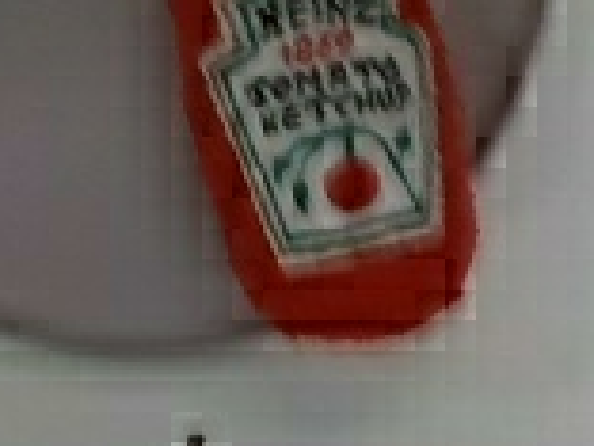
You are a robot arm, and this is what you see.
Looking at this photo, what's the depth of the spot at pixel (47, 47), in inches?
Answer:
12.9in
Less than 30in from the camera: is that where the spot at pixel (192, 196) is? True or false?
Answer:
True
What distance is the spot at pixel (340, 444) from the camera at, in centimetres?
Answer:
32.3cm
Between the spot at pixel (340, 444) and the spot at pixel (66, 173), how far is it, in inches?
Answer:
4.2in
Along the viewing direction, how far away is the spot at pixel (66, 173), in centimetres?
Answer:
32.5cm
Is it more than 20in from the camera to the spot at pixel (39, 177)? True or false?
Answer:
False
